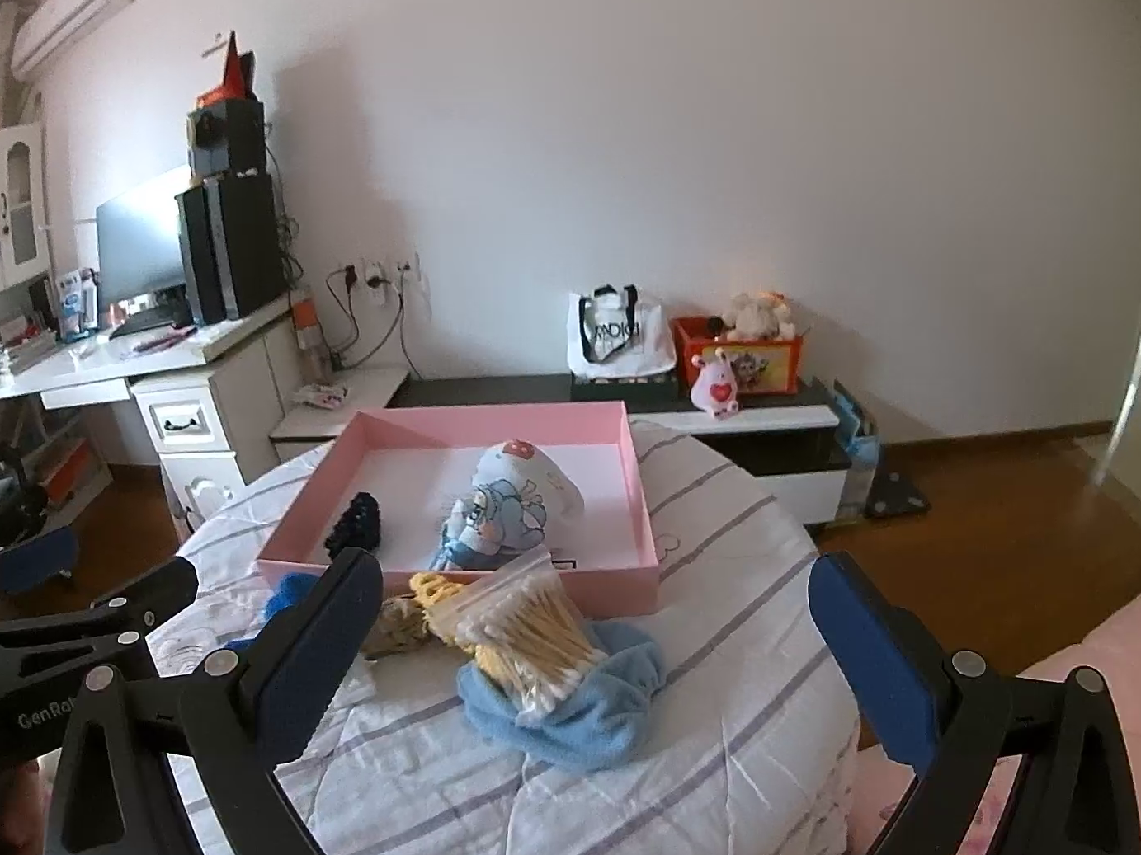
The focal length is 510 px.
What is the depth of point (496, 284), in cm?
147.5
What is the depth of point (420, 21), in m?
1.109
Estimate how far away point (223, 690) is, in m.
0.052
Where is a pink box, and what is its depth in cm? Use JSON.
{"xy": [417, 460], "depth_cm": 52.6}
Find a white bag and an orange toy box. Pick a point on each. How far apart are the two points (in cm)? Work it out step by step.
White bag: at (619, 333), depth ≈ 140.7 cm
Orange toy box: at (765, 367), depth ≈ 141.0 cm
Offset in the image plane ≈ 43.3 cm
Depth offset = 141.0 − 140.7 = 0.3 cm
Distance = √(offset in the image plane² + depth offset²) = √(43.3² + 0.3²) = 43.3 cm
